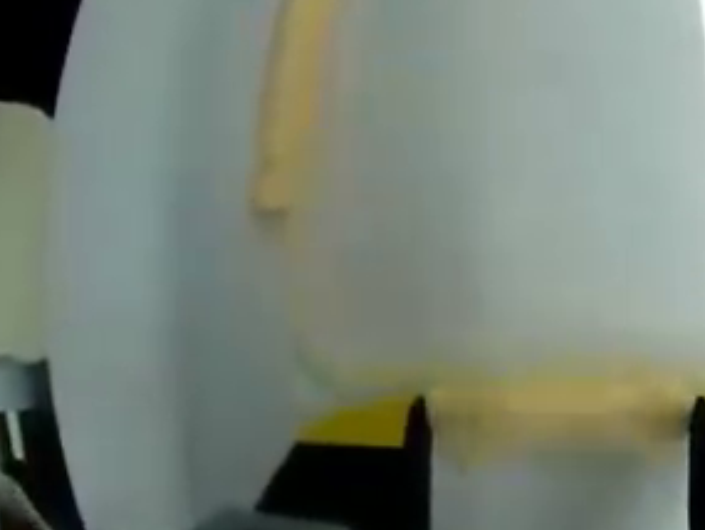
In this picture, how far from the camera is point <523, 474>? (in cm) Tell me briefly.
12.3 cm.
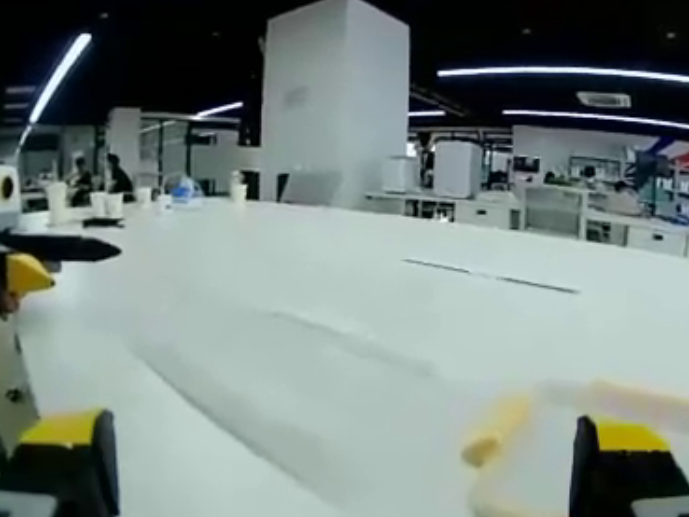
In this picture, how far from the camera is point <527, 383>? (in cm) Tell me briefly.
25.9 cm.
